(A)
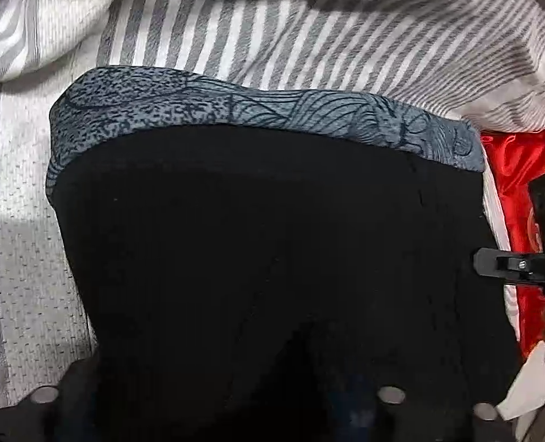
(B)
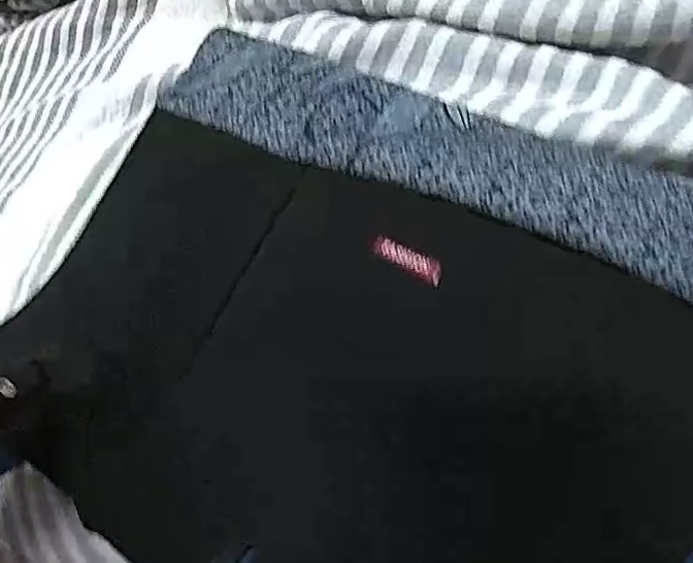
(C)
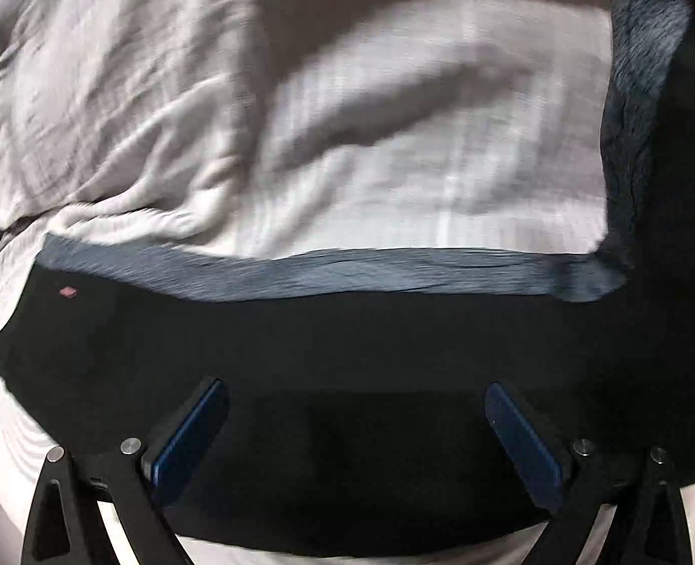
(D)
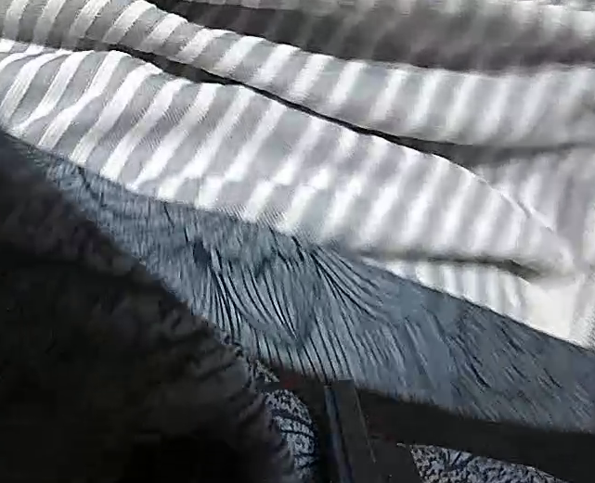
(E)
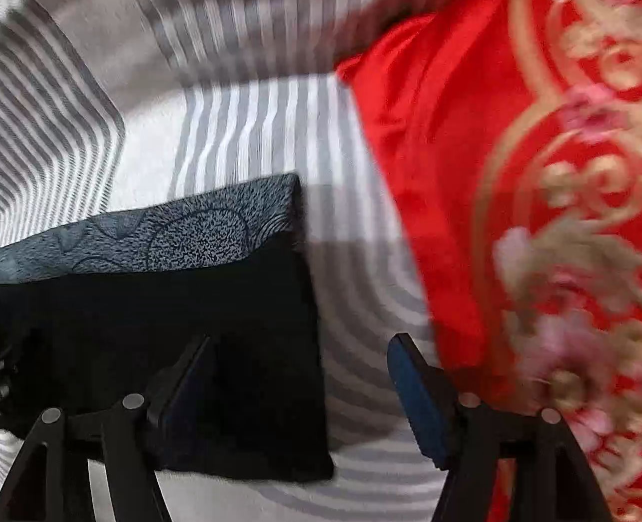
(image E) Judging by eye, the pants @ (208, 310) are 11.9 cm from the camera.
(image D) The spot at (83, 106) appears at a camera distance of 19.6 cm.
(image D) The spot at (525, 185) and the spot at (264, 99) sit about 12.9 cm from each other.
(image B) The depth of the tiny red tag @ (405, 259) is 19.5 cm.
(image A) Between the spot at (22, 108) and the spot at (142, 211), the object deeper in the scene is the spot at (22, 108).
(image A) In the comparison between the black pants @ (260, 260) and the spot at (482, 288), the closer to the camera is the black pants @ (260, 260).
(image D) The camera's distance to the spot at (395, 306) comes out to 20.6 cm.
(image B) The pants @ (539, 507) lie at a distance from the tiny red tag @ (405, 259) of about 8.5 cm.
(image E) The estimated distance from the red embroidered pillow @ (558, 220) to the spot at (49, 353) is 23.5 cm.
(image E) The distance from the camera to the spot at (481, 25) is 8.5 cm.
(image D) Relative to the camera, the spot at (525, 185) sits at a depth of 25.4 cm.
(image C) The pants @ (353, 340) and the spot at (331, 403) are 3.7 cm apart.
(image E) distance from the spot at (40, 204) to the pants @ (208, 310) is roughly 16.8 cm
